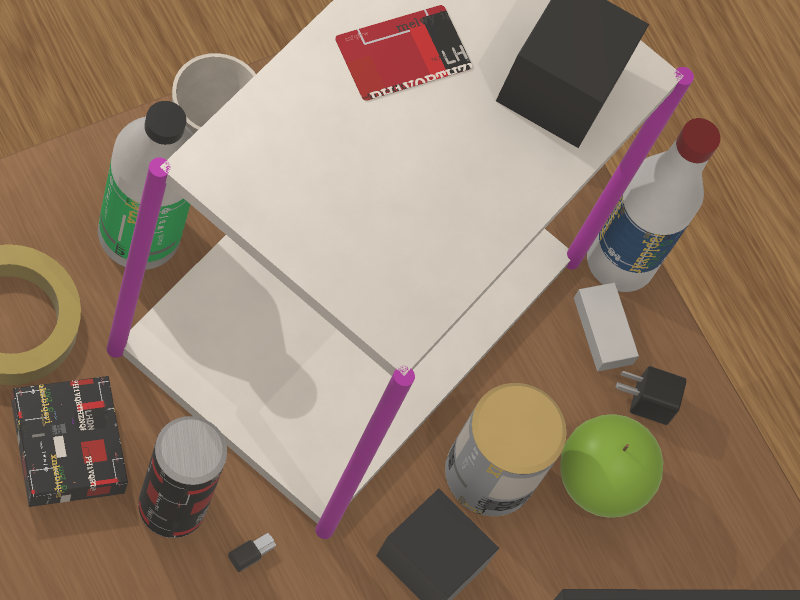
Prompt: Estimate the distance from the camera to the card at [403, 52].
Response: That's 187 cm.

Prompt: How far apart are the box at [437, 550] and the card at [403, 52] in real space, point to point?
Response: I'd say 40 cm.

Prompt: Please tell me the depth of the plug at [655, 394] as seen from the camera.
Response: Around 213 cm.

Prompt: how far the bottle at [130, 182] from the plug at [655, 394]
Response: Best guess: 46 cm.

Prompt: Give the depth of the box at [437, 550] relative to the camera.
Response: Its depth is about 203 cm.

